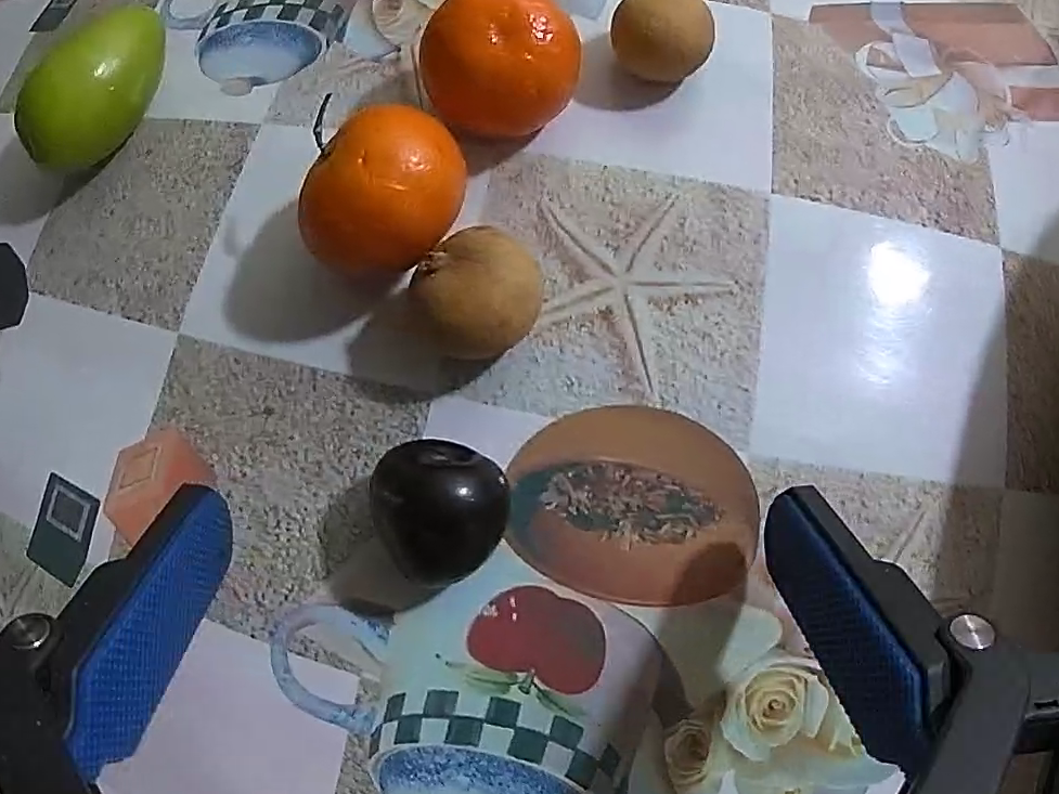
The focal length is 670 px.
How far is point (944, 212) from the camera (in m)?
0.14
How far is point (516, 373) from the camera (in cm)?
13.7
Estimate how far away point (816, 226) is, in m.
0.14
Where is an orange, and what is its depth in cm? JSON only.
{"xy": [499, 51], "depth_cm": 13.2}
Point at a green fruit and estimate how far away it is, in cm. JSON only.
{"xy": [90, 90], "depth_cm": 14.9}
